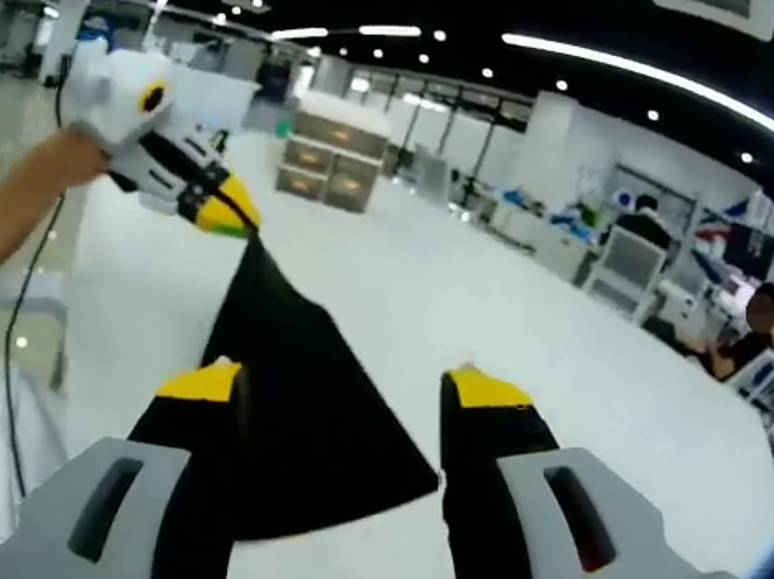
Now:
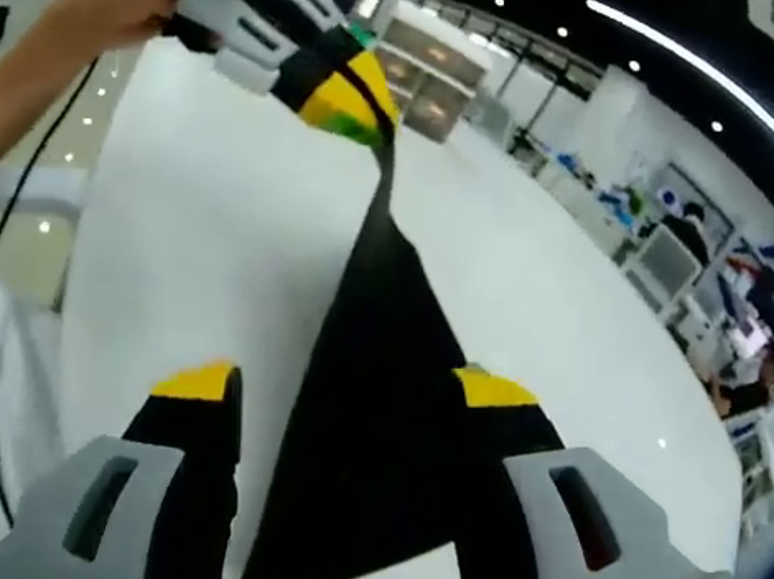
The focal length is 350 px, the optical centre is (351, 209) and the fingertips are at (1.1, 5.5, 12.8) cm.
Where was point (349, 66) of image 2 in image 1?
[220, 190]
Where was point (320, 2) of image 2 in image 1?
[200, 145]
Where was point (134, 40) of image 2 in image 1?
[87, 179]
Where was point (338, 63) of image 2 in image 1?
[213, 189]
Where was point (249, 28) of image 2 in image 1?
[155, 176]
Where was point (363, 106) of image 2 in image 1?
[231, 209]
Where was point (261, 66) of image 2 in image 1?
[165, 200]
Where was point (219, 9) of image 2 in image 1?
[135, 165]
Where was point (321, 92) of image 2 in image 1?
[204, 211]
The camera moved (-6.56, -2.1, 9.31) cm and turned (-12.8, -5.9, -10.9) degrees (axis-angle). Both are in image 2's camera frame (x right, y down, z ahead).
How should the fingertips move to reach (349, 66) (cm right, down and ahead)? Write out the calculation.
Match in image 1: (220, 190)
Lens distortion: too large to triangulate
Depth ≈ 16.4 cm
Right of the camera ≈ -0.1 cm
Down from the camera ≈ -7.2 cm
Offset = (right, down, depth) − fingertips = (-0.1, -7.2, 16.4) − (1.1, 5.5, 12.8) = (-1.2, -12.7, 3.6) cm
Would closing now pinch that exact spot? no
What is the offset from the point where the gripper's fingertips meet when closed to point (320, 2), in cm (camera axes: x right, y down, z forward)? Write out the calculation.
Match in image 1: (200, 145)
Lens distortion: too large to triangulate
Depth ≈ 16.8 cm
Right of the camera ≈ -1.7 cm
Down from the camera ≈ -11.5 cm
Offset = (right, down, depth) − fingertips = (-1.7, -11.5, 16.8) − (1.1, 5.5, 12.8) = (-2.8, -17.0, 4.0) cm
Would closing now pinch that exact spot? no
